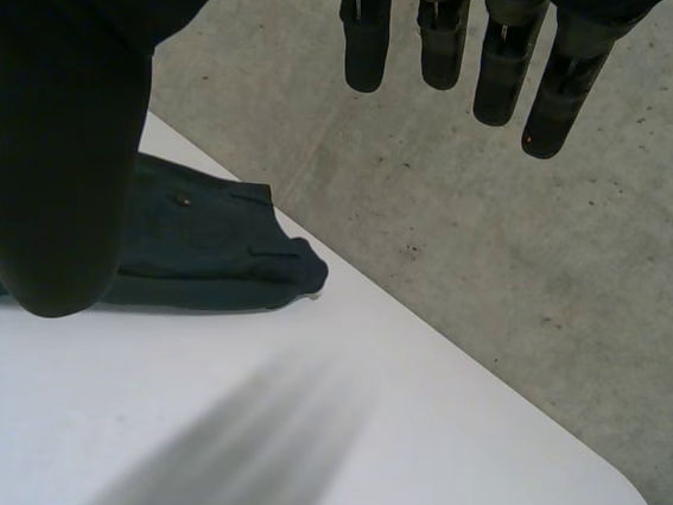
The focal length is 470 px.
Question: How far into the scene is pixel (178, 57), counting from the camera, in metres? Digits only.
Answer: 0.748

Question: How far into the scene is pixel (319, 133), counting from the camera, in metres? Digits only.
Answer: 0.688

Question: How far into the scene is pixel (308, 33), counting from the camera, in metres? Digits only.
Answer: 0.667

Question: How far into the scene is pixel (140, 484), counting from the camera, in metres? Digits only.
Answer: 0.258

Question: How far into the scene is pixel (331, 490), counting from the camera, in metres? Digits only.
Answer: 0.322

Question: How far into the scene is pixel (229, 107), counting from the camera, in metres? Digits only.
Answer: 0.732

